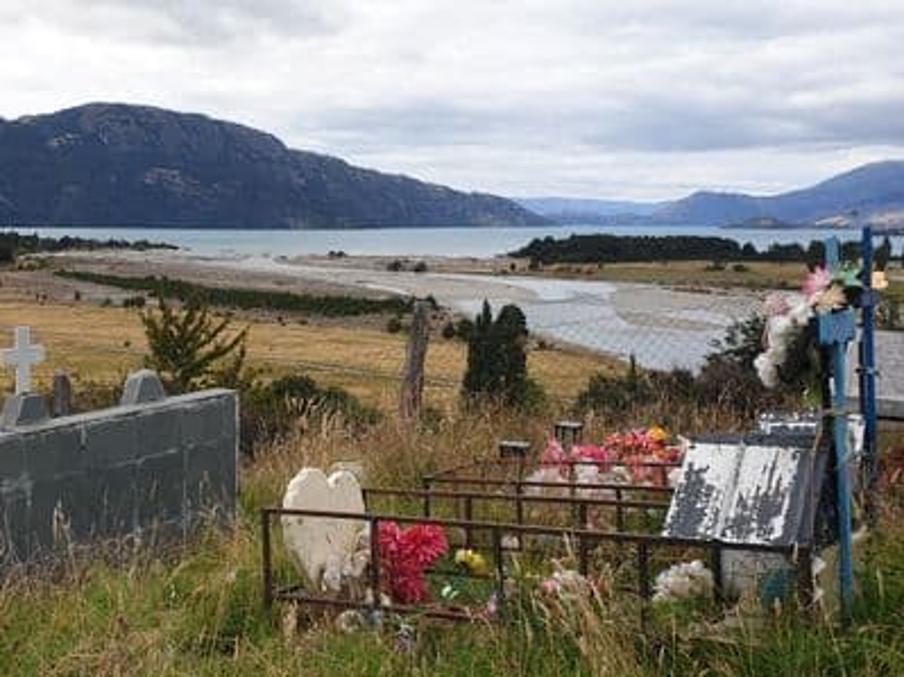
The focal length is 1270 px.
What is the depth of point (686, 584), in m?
5.195
